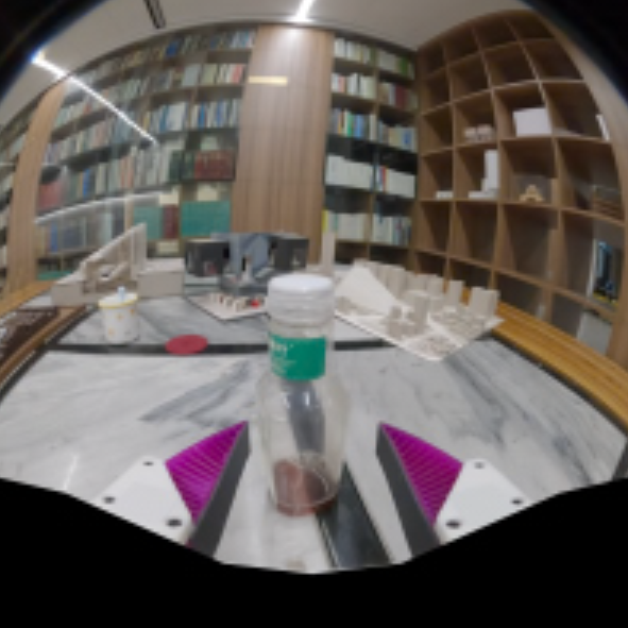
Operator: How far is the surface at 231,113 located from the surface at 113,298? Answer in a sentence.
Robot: The direct distance between the surface at 231,113 and the surface at 113,298 works out to 2.15 m.
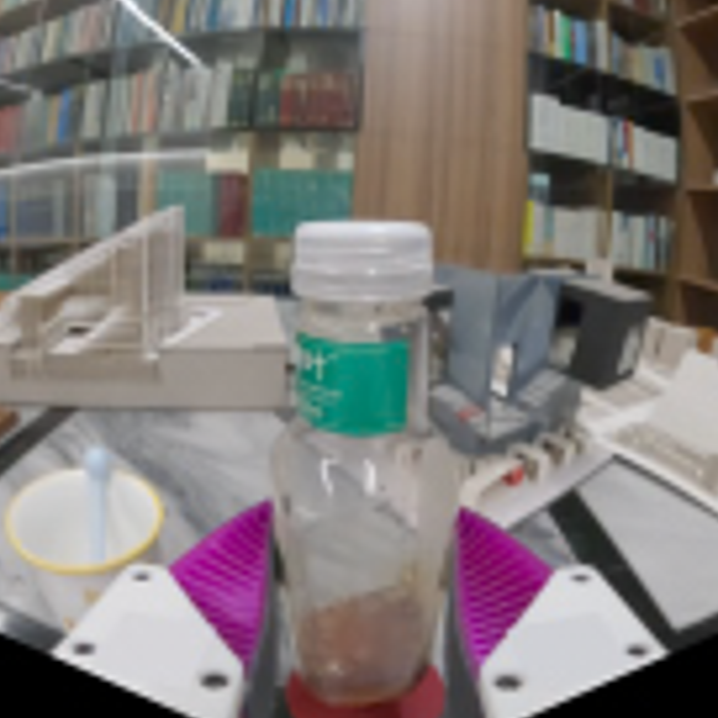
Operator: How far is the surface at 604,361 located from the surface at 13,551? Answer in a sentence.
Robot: The direct distance between the surface at 604,361 and the surface at 13,551 works out to 0.56 m.
